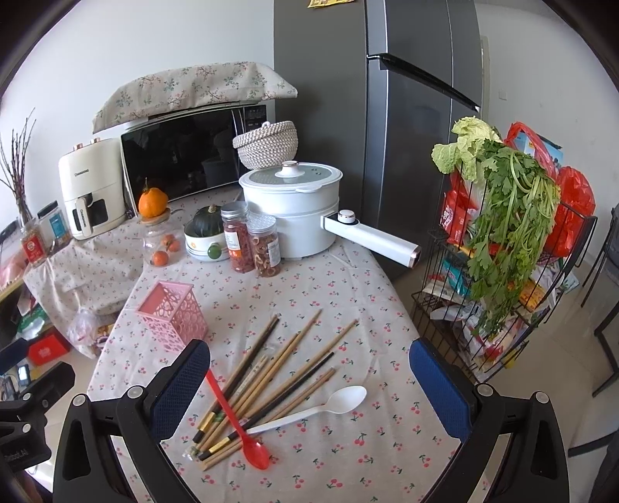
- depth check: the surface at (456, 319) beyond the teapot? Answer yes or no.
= Can't see any teapot
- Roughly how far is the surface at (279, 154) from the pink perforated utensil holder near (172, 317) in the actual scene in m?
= 0.438
